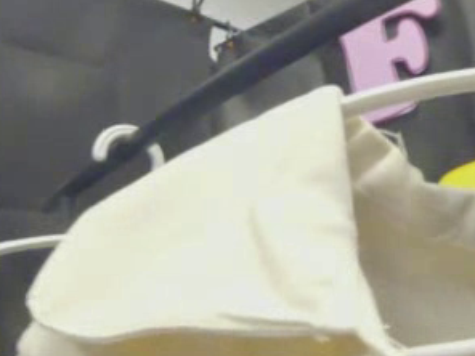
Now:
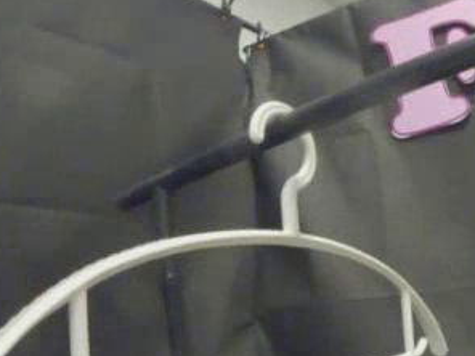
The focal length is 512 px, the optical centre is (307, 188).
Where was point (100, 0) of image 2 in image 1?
[68, 13]
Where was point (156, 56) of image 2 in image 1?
[123, 62]
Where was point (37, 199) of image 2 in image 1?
[9, 202]
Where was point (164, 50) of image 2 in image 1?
[132, 55]
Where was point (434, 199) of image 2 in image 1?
hidden
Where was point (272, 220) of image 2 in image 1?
hidden
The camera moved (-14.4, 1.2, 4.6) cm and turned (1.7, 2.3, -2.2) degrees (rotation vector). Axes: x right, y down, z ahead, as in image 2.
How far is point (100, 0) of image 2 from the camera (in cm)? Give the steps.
In image 1: (68, 13)
Lens distortion: too large to triangulate
Depth by eye ≈ 110.8 cm
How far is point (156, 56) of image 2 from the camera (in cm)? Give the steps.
In image 1: (123, 62)
Lens distortion: too large to triangulate
Depth by eye ≈ 118.8 cm
